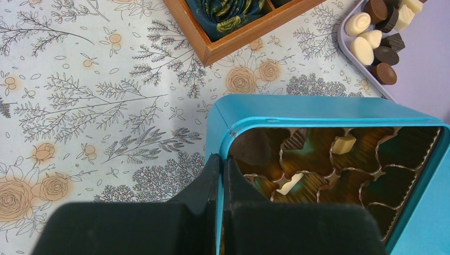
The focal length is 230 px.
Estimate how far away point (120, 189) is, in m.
0.249
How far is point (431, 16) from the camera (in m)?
0.345
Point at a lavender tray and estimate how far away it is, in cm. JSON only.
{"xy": [417, 92], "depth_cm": 32.9}
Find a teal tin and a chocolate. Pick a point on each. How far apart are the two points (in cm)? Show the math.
Teal tin: pixel (241, 112), depth ≈ 14.7 cm
Chocolate: pixel (383, 73), depth ≈ 30.1 cm
Offset in the image plane ≈ 21.0 cm
Depth offset = 30.1 − 14.7 = 15.4 cm
Straight-line distance = √(offset in the image plane² + depth offset²) = √(21.0² + 15.4²) = 26.0 cm
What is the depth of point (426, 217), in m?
0.205
